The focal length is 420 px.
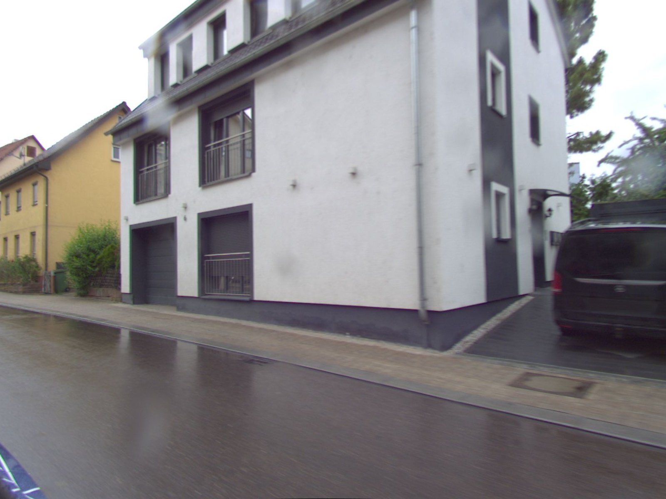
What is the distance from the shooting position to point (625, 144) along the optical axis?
1786 cm

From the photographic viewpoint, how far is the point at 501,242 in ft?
28.4

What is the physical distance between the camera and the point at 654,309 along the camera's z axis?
227 inches

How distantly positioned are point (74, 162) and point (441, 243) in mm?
20938

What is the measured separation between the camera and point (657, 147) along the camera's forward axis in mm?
16914

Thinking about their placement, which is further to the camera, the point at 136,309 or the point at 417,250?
the point at 136,309

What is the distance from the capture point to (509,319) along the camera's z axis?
26.5 ft

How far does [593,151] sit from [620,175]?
5814mm

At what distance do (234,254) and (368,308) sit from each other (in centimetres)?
418

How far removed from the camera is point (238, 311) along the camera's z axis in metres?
9.95

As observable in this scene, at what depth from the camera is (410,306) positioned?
690 cm

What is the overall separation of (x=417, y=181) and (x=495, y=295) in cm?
300

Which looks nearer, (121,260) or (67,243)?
(121,260)

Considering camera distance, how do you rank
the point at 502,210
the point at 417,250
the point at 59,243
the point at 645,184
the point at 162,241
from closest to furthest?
the point at 417,250 → the point at 502,210 → the point at 162,241 → the point at 645,184 → the point at 59,243

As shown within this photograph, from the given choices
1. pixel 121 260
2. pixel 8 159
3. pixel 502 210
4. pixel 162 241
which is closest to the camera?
pixel 502 210

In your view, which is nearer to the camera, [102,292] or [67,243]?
[102,292]

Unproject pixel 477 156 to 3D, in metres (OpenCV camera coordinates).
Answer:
(2.72, -1.70, 7.87)

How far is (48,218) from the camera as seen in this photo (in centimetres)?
1975

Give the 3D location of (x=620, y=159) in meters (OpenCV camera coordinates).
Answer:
(12.01, -3.68, 17.49)

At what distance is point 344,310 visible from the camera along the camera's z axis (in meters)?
7.74

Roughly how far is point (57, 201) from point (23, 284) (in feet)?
13.5

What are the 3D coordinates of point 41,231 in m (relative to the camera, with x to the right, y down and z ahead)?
(-13.84, -0.81, 19.52)

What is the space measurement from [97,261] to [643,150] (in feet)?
74.3
